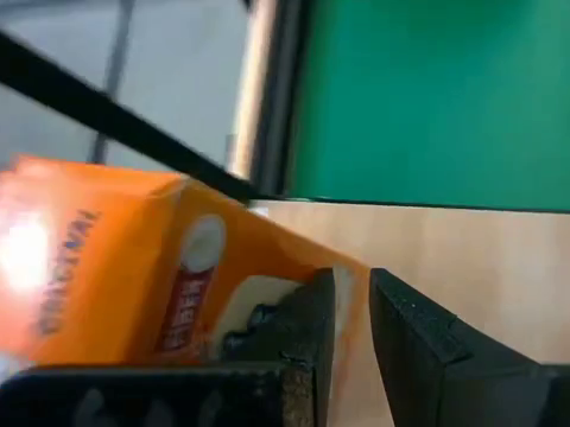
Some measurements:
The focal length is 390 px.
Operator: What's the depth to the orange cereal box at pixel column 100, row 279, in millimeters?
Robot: Roughly 53 millimeters.
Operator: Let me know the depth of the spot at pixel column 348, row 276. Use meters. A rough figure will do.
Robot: Its depth is about 0.13 meters.
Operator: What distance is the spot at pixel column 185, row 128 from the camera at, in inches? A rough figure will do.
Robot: Looks like 52 inches.
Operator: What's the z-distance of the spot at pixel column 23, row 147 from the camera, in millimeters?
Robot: 1592 millimeters, roughly.
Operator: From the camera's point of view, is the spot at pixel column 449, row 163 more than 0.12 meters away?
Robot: yes
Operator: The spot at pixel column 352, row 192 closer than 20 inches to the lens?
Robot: yes
